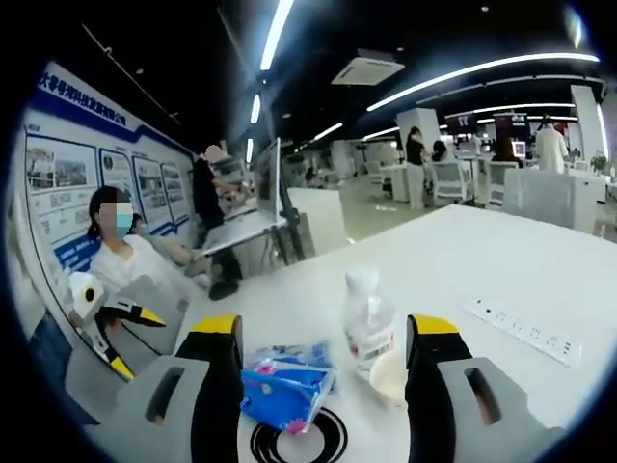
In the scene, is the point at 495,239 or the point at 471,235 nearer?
the point at 495,239

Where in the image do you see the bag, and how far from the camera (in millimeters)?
(285,391), 184 millimeters

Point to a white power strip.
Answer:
[525,331]

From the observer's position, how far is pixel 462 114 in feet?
7.671

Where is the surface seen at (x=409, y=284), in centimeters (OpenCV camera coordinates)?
(20.1, 13.5, 41.9)

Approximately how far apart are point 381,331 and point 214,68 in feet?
11.309

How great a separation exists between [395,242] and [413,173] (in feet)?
10.467

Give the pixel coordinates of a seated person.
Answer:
(129, 260)

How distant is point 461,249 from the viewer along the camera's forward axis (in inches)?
19.19

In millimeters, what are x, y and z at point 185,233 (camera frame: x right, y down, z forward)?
(-2688, 184, 3419)

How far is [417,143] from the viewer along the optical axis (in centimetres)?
306.0

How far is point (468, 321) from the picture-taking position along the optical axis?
256 millimetres

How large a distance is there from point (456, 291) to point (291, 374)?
0.349m

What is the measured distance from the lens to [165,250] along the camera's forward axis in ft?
3.735

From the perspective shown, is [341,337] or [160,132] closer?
[341,337]

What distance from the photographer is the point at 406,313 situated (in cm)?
33.6

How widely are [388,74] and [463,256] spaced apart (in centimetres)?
350.5

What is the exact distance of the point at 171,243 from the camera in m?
1.228

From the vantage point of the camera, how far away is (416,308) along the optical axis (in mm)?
339
